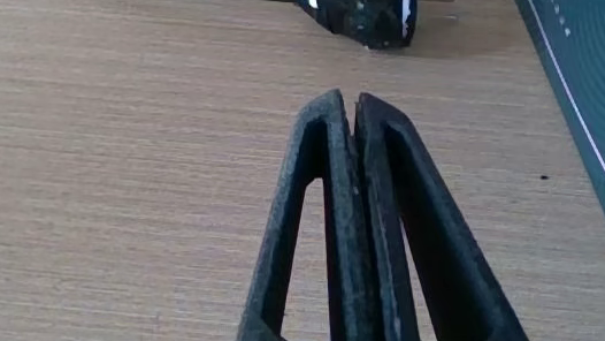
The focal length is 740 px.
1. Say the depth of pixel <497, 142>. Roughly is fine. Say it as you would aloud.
Twenty-five centimetres
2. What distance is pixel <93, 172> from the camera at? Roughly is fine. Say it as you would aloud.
Twenty-four centimetres
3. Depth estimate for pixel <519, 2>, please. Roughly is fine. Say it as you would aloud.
Twenty-eight centimetres
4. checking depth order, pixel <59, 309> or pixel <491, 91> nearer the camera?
Pixel <59, 309>
